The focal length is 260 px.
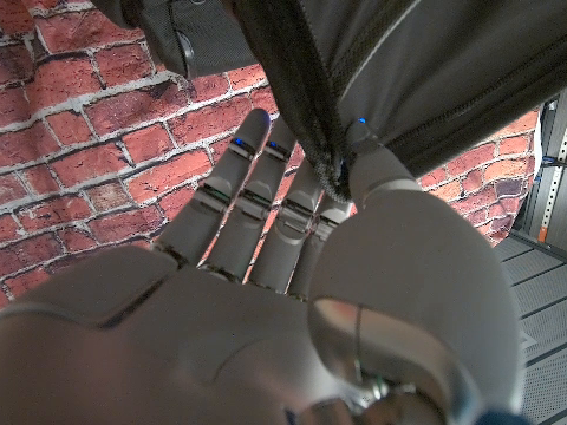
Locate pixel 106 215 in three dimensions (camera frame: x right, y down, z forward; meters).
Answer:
(-0.407, 0.007, 0.630)

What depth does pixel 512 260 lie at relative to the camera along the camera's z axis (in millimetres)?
1829

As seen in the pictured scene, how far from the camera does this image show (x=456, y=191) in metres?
0.859

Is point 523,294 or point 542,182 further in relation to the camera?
point 542,182

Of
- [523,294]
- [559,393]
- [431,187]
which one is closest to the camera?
[431,187]

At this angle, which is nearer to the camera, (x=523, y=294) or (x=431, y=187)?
(x=431, y=187)

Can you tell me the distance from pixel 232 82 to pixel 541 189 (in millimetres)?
2253

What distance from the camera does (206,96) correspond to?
1.960 feet

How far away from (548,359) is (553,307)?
379 mm

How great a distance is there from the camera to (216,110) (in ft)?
2.021

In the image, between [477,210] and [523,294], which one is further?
[523,294]

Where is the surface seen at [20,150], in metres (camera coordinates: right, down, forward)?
(-0.569, -0.123, 0.605)

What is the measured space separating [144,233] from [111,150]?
18.3 cm

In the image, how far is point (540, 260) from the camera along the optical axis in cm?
176.9

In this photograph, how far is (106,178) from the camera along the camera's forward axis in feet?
1.934

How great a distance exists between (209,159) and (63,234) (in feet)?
1.292

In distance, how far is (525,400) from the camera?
1109 millimetres

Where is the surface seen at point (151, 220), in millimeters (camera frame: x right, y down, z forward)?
(-307, 18, 631)

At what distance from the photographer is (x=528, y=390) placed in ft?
3.740

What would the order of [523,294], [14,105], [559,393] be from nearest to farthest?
1. [14,105]
2. [559,393]
3. [523,294]

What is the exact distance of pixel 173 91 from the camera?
1.881 ft

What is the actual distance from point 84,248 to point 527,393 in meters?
1.815

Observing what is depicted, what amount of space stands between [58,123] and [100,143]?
0.085 meters
